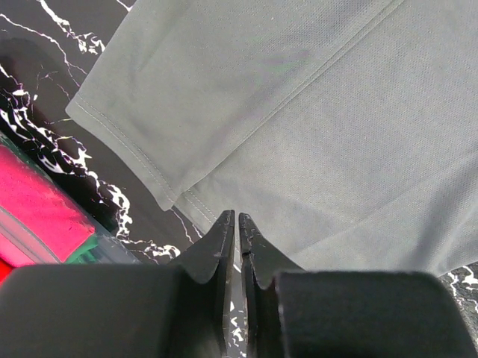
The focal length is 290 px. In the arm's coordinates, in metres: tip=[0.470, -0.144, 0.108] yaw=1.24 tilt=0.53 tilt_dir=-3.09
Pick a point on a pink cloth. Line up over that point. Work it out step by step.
Pink cloth: at (37, 209)
Going straight down, the gripper lands at: (262, 164)
Offset right in the image ~ -0.201 m
Offset up in the image ~ -0.051 m
Image right, in the arm's axes = (cos(yaw), sin(yaw)) = (cos(1.24), sin(1.24)) = (0.325, 0.946)
Image up, in the arm's axes = (-sin(yaw), cos(yaw)) = (-0.946, 0.325)
Move = offset right * image right + offset up * image up = -0.201 * (0.325, 0.946) + (-0.051) * (-0.946, 0.325) = (-0.017, -0.207) m
Target = tip + move = (0.470, -0.144) + (-0.017, -0.207) = (0.453, -0.351) m
Length of the move = sqrt((-0.017)**2 + (-0.207)**2) = 0.208 m
Lined up to begin with (within 0.02 m)? 0.208 >= 0.02, so no
